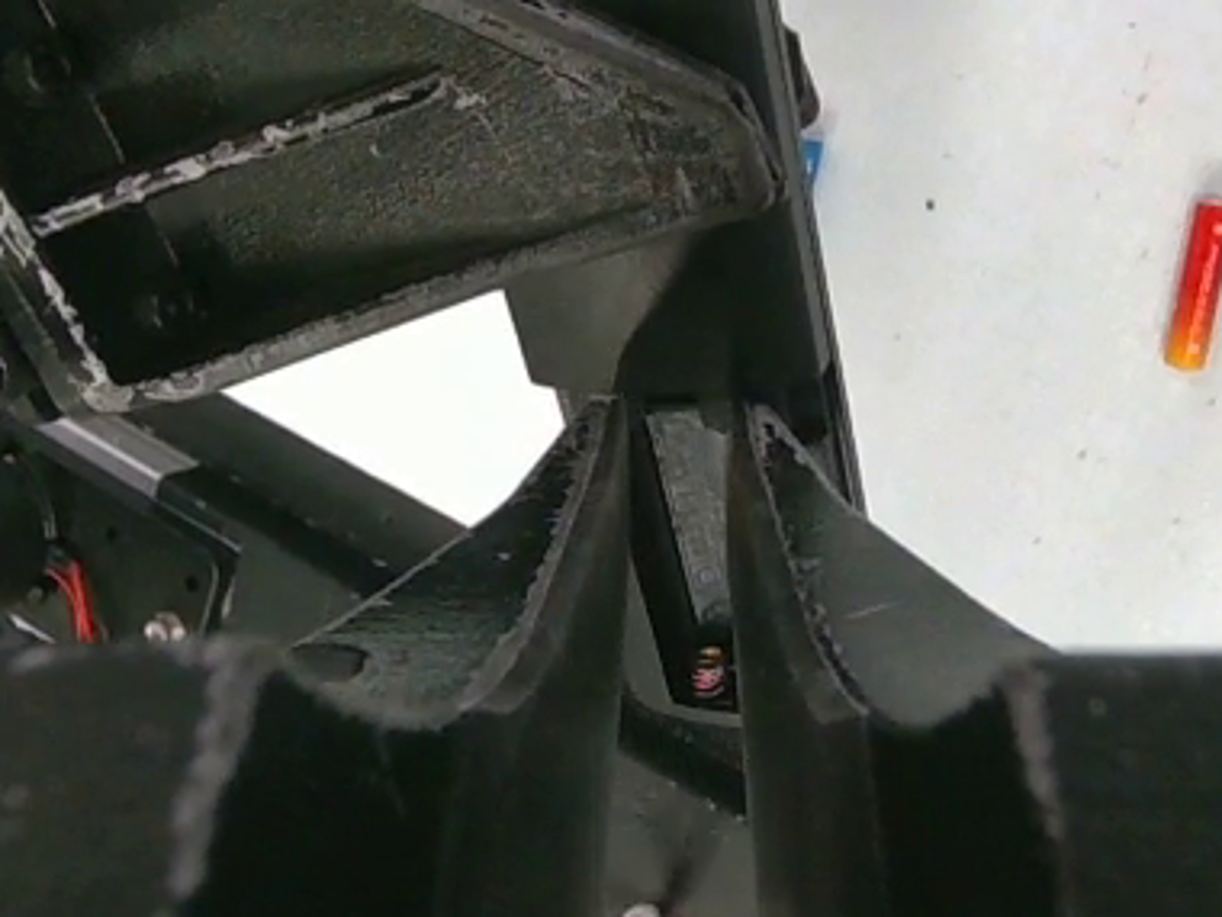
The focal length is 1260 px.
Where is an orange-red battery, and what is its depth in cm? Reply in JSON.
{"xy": [1191, 339], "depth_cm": 32.3}
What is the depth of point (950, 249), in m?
0.352
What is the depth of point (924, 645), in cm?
7.9
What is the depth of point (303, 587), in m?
0.446
